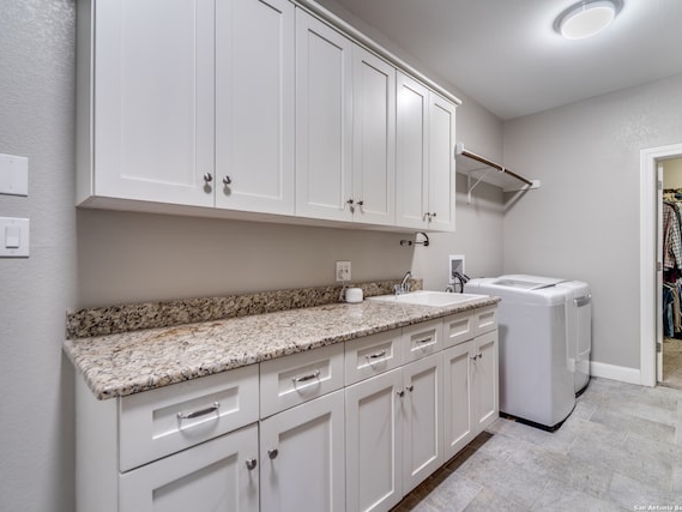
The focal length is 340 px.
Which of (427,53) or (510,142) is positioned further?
(510,142)

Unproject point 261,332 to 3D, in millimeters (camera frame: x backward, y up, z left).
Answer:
(-1191, -267, 274)

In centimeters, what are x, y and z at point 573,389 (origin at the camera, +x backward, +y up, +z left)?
(-242, -97, -170)

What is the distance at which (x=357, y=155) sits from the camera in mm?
1649

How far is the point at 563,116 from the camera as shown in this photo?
10.5ft

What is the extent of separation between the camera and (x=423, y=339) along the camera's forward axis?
5.04ft

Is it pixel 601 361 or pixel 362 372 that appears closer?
pixel 362 372

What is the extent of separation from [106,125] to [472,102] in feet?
10.1

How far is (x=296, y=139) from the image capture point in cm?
139

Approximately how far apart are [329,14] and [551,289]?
2178 mm

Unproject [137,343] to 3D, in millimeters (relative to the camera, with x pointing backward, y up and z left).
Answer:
(-1057, -267, 620)

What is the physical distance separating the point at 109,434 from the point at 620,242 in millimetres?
3695

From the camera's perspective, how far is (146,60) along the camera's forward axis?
1.03 meters

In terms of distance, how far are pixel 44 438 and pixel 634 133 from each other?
13.8 ft

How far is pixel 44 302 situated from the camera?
3.60 ft

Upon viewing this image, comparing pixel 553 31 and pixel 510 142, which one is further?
pixel 510 142

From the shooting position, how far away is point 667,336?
432cm

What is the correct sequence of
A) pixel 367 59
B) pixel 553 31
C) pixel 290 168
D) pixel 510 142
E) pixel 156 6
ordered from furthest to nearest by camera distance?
pixel 510 142 > pixel 553 31 > pixel 367 59 > pixel 290 168 > pixel 156 6

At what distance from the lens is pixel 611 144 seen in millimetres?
2943

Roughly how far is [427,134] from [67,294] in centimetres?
190

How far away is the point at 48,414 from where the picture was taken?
1.10 m

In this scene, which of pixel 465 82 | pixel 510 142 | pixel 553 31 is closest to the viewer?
pixel 553 31

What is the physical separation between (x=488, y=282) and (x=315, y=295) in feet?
5.00
